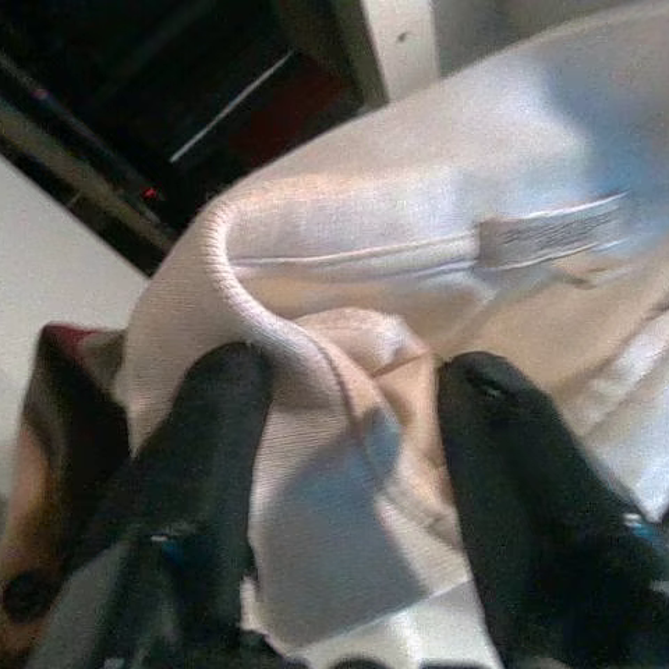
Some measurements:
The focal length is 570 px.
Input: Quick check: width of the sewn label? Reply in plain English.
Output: I'd put it at 1.1 centimetres.
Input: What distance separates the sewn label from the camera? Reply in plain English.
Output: Maybe 12.9 centimetres.
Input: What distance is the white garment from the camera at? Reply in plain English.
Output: Roughly 11.0 centimetres from the viewpoint.
